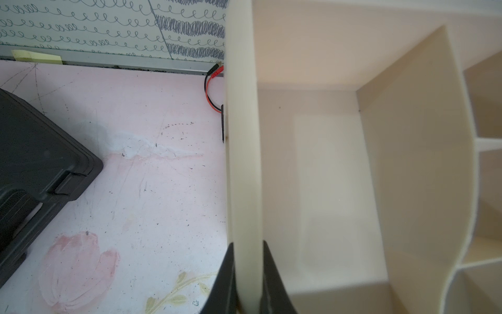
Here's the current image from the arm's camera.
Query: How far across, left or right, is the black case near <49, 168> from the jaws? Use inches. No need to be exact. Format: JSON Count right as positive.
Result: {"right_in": -10}
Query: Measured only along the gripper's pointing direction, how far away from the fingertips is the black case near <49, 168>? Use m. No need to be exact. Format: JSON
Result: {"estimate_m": 0.14}
